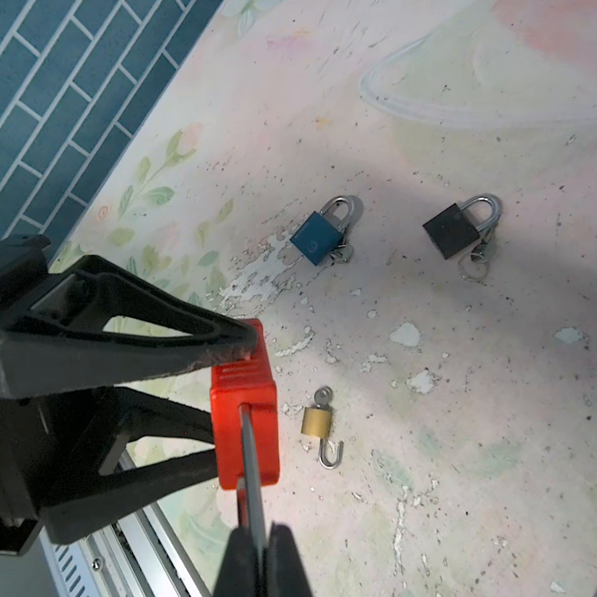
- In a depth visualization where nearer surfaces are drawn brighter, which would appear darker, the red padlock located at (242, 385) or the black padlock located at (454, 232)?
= the black padlock
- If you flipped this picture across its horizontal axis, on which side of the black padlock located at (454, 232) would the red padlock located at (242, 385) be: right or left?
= left
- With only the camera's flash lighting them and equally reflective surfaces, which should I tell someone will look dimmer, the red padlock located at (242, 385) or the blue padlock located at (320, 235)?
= the blue padlock
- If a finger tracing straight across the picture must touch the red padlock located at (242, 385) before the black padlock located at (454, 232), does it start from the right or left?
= left
